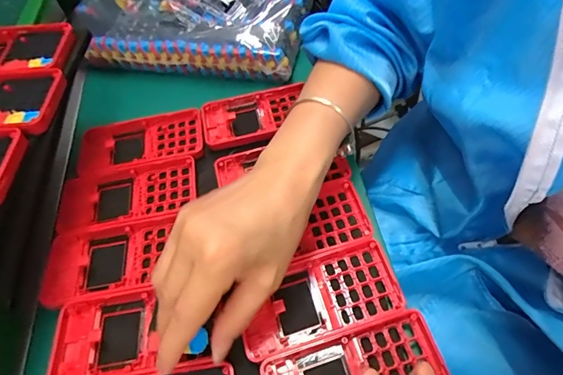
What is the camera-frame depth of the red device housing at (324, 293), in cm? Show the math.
Edge pixels: (242, 338), (396, 280)
True span across the view ≈ 12.7 cm
Span in pixels = sqrt((396 - 242)^2 + (338 - 280)^2) = 165 px
Focal length ≈ 400 px
Distance from the camera = focal length * true span / span in pixels = 400 * 12.7 / 165 = 30.8 cm
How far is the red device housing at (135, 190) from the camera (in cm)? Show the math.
Edge pixels: (59, 207), (196, 181)
True span across the view ≈ 13.0 cm
Span in pixels = sqrt((196 - 59)^2 + (207 - 181)^2) = 139 px
Distance from the camera = focal length * true span / span in pixels = 400 * 13.0 / 139 = 37.4 cm
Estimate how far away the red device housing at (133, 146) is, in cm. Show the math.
Edge pixels: (79, 153), (202, 131)
True span across the view ≈ 13.0 cm
Span in pixels = sqrt((202 - 79)^2 + (153 - 131)^2) = 125 px
Distance from the camera = focal length * true span / span in pixels = 400 * 13.0 / 125 = 41.6 cm
